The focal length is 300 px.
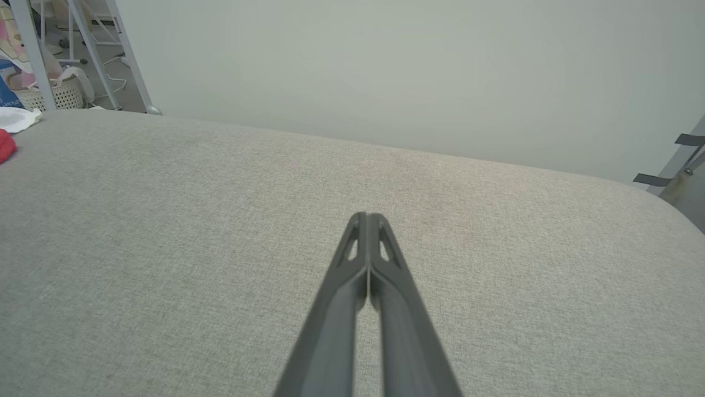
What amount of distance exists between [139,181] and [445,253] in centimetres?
31.8

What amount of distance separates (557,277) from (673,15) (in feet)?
1.422

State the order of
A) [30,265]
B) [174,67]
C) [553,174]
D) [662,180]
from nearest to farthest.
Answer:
[30,265] → [553,174] → [662,180] → [174,67]

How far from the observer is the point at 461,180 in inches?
14.16

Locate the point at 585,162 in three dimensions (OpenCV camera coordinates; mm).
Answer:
(424, -65, 537)

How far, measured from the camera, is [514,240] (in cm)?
28.5

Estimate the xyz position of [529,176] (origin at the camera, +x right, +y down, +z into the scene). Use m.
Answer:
(0.227, -0.028, 0.383)

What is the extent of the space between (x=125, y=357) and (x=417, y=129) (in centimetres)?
53.1

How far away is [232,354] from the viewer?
7.61 inches

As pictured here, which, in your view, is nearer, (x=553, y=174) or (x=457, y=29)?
(x=553, y=174)

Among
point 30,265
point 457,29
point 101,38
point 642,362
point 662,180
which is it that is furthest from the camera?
point 101,38

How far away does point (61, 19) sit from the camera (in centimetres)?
173.1

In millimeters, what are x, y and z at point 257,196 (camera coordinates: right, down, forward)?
(-96, -2, 306)

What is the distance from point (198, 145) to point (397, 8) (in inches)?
14.21

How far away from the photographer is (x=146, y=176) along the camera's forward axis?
12.79 inches

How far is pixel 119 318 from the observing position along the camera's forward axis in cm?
20.8

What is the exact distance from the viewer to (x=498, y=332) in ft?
0.709

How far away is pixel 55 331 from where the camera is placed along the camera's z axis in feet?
0.658

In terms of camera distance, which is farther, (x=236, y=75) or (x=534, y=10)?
(x=236, y=75)

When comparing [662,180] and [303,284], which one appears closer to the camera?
[303,284]

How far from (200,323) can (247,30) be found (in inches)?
21.03

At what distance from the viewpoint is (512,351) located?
8.12 inches

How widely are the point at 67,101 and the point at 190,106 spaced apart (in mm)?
815
